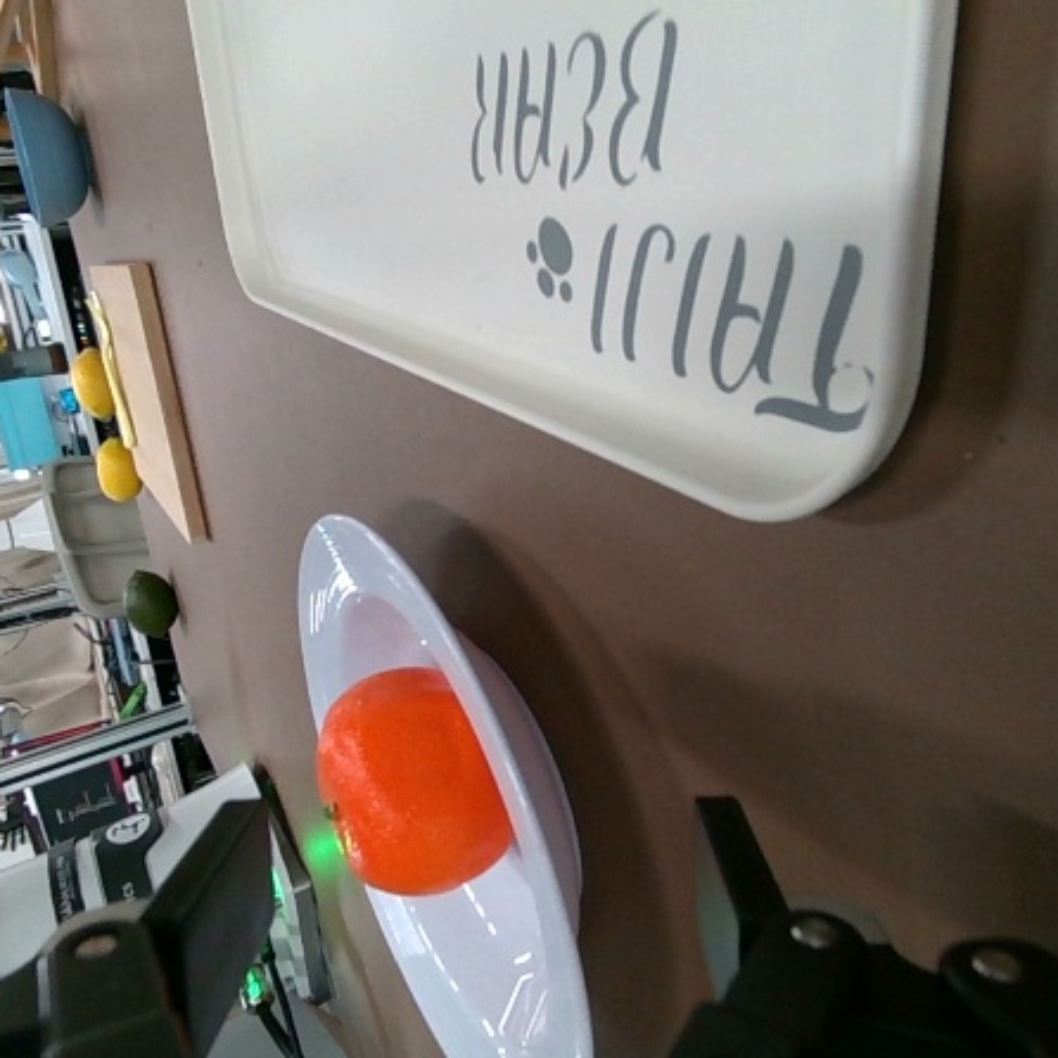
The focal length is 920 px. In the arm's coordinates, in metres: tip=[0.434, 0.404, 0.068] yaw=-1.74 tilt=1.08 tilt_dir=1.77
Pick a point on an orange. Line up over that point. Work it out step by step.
Orange: at (406, 779)
Going straight down, the gripper lands at: (759, 704)
Offset right in the image ≈ -0.098 m
Offset up in the image ≈ -0.077 m
Image right, in the arm's axes = (cos(yaw), sin(yaw)) = (cos(-1.74), sin(-1.74)) = (-0.168, -0.986)
Image up, in the arm's axes = (-sin(yaw), cos(yaw)) = (0.986, -0.168)
Move = offset right × image right + offset up × image up = -0.098 × (-0.168, -0.986) + (-0.077) × (0.986, -0.168) = (-0.059, 0.110) m
Goal = tip + move = (0.434, 0.404) + (-0.059, 0.110) = (0.375, 0.514) m
Distance to move = √((-0.059)² + 0.110²) = 0.125 m
Already lined up (within 0.02 m)? 0.125 ≥ 0.02, so no
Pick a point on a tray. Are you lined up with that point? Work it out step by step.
Tray: at (601, 179)
Going straight down, the gripper lands at: (759, 704)
Offset right in the image ≈ -0.057 m
Offset up in the image ≈ 0.101 m
Image right, in the arm's axes = (cos(yaw), sin(yaw)) = (cos(-1.74), sin(-1.74)) = (-0.168, -0.986)
Image up, in the arm's axes = (-sin(yaw), cos(yaw)) = (0.986, -0.168)
Move = offset right × image right + offset up × image up = -0.057 × (-0.168, -0.986) + 0.101 × (0.986, -0.168) = (0.109, 0.039) m
Goal = tip + move = (0.434, 0.404) + (0.109, 0.039) = (0.543, 0.443) m
Distance to move = √(0.109² + 0.039²) = 0.116 m
Lined up (within 0.02 m)? 0.116 ≥ 0.02, so no
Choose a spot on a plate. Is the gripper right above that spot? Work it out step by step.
Plate: at (485, 952)
Going straight down, the gripper lands at: (759, 704)
Offset right in the image ≈ -0.102 m
Offset up in the image ≈ -0.175 m
Image right, in the arm's axes = (cos(yaw), sin(yaw)) = (cos(-1.74), sin(-1.74)) = (-0.168, -0.986)
Image up, in the arm's axes = (-sin(yaw), cos(yaw)) = (0.986, -0.168)
Move = offset right × image right + offset up × image up = -0.102 × (-0.168, -0.986) + (-0.175) × (0.986, -0.168) = (-0.155, 0.130) m
Goal = tip + move = (0.434, 0.404) + (-0.155, 0.130) = (0.279, 0.534) m
Distance to move = √((-0.155)² + 0.130²) = 0.202 m
Lined up (within 0.02 m)? 0.202 ≥ 0.02, so no
